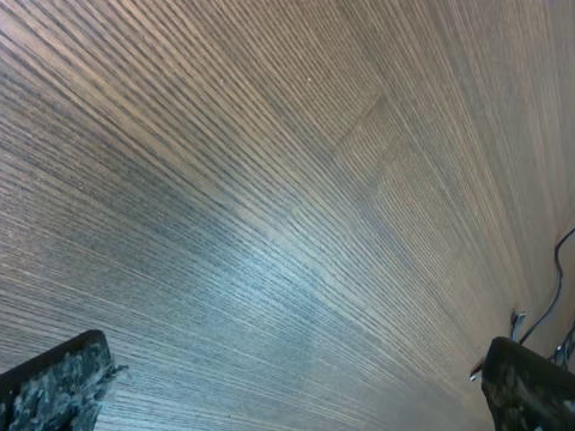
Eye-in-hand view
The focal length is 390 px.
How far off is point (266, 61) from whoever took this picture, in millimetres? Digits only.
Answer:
153
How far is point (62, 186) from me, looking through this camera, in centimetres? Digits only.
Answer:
12.8
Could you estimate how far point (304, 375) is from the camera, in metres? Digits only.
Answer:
0.240
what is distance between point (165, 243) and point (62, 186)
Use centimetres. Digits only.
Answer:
4.3
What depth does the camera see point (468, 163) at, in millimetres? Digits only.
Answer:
266
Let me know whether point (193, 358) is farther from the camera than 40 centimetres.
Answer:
No
